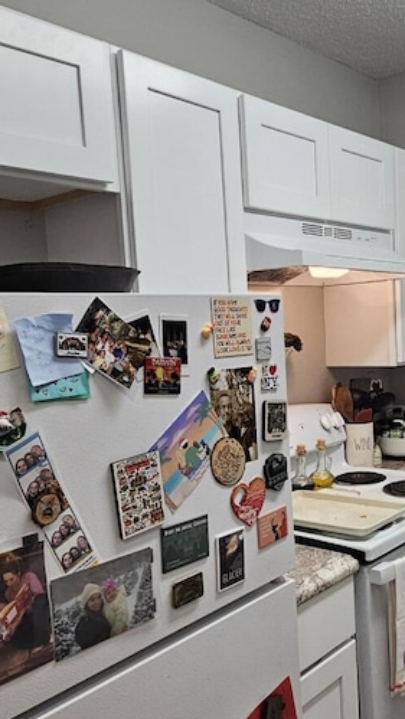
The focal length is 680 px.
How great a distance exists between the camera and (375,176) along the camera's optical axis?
91.6 inches

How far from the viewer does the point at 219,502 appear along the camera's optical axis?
3.61ft

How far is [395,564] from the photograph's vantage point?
163cm

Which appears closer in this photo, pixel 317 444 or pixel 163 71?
pixel 163 71

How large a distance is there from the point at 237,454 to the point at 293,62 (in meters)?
1.93

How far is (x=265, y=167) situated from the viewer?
1.93 meters

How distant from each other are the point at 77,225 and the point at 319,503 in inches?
41.9

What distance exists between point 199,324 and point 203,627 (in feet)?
1.59

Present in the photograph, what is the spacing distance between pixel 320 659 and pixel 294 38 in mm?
2143

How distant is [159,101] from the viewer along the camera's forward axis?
1.66 m

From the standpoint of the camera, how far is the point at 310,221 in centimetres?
208

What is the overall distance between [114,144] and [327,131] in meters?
0.83

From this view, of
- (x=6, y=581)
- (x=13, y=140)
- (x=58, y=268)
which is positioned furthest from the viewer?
(x=13, y=140)

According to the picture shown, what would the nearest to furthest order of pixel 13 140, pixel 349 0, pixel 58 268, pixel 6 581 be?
pixel 6 581, pixel 58 268, pixel 13 140, pixel 349 0

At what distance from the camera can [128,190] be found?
1594 millimetres

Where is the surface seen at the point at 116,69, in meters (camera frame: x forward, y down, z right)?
(1.60, -0.64, -0.18)

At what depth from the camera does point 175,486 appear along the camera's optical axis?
1.03 m

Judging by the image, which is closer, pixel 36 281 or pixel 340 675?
pixel 36 281

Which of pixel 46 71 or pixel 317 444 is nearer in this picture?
pixel 46 71

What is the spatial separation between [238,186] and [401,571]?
1.09 m

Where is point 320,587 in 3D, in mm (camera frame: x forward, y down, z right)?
(1468, 512, 266)

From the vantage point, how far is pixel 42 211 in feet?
5.96

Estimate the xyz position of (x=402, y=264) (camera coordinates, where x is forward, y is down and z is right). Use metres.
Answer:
(2.25, -0.32, 0.68)
